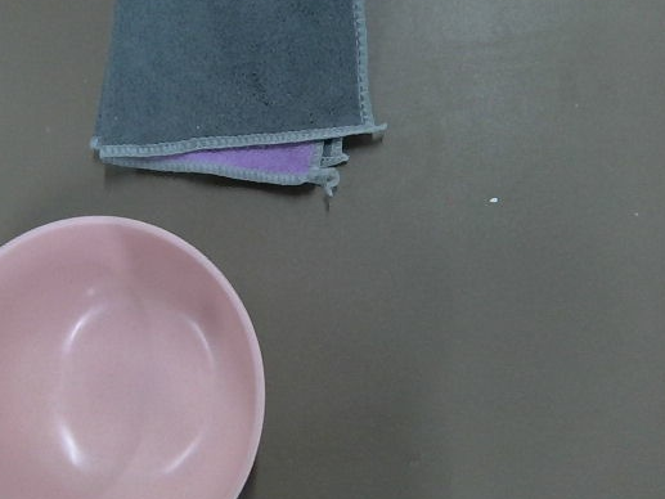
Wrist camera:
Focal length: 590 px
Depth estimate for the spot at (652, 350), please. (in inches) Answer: Seen from the camera, the spot at (652, 350) lies at a depth of 10.3 inches.
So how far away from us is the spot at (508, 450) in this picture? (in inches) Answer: The range from the camera to the spot at (508, 450) is 10.2 inches.
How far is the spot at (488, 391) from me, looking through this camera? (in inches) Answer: The z-distance from the camera to the spot at (488, 391) is 10.4 inches.
